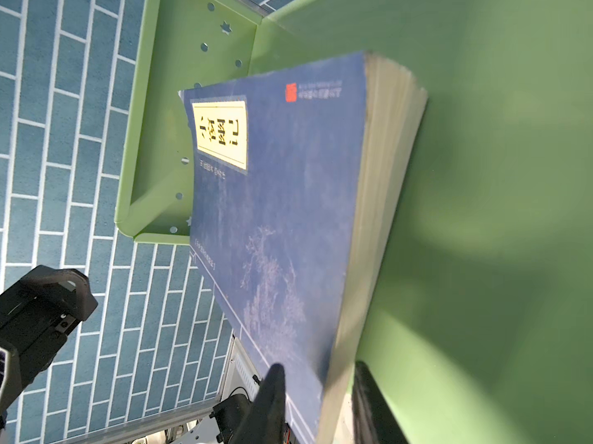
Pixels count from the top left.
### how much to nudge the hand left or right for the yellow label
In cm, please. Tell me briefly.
Maybe 5.3 cm left.

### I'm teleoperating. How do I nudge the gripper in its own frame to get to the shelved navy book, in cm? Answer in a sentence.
Go 0.1 cm left, 6.8 cm up and 3.3 cm forward.

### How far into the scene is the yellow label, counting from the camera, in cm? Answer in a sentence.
That's 16.5 cm.

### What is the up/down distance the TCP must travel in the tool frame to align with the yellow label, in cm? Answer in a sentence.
Shift 6.3 cm up to line up.

